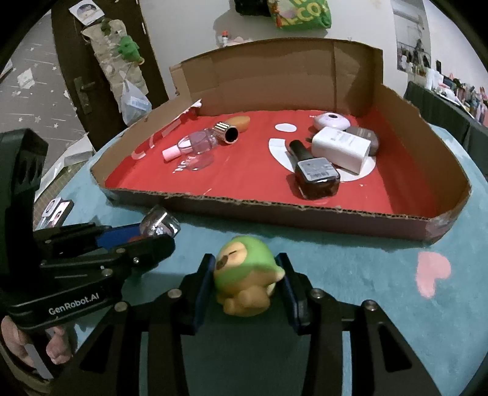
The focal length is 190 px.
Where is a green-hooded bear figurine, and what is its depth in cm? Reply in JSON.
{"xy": [246, 273], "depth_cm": 9.1}
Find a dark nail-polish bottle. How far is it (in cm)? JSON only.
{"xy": [317, 178], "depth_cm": 13.9}
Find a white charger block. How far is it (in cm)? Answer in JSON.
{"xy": [346, 150], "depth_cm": 15.6}
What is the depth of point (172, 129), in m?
0.297
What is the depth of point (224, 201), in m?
0.115
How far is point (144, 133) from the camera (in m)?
0.238
